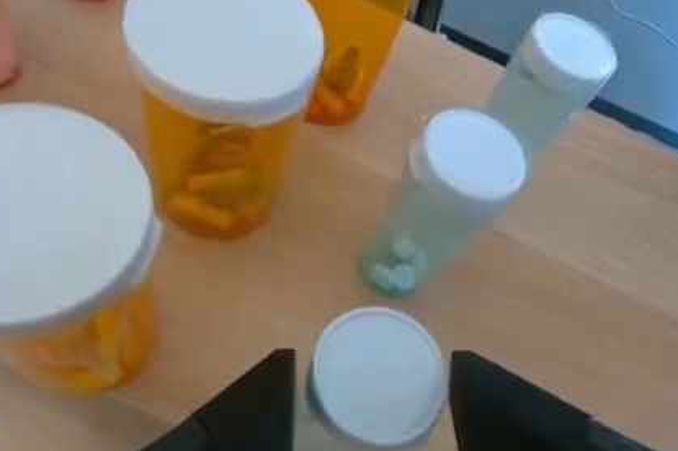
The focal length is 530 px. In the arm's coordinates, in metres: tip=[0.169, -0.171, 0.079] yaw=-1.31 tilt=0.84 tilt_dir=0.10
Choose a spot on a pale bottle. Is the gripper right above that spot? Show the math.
Pale bottle: at (373, 379)
Spot straight below the gripper: (372, 375)
Gap right in the picture: about -0.001 m
Gap up in the picture: about -0.002 m
Picture right, in the arm's axes = (cos(yaw), sin(yaw)) = (cos(-1.31), sin(-1.31)) = (0.258, -0.966)
Picture up, in the arm's axes = (-sin(yaw), cos(yaw)) = (0.966, 0.258)
Move = gap right * picture right + gap up * picture up = -0.001 * (0.258, -0.966) + (-0.002) * (0.966, 0.258) = (-0.002, 0.000) m
New position = tip + move = (0.169, -0.171) + (-0.002, 0.000) = (0.167, -0.171) m
Distance to move = sqrt((-0.002)^2 + 0.000^2) = 0.002 m
Lined up (within 0.02 m)? 0.002 < 0.02, so yes
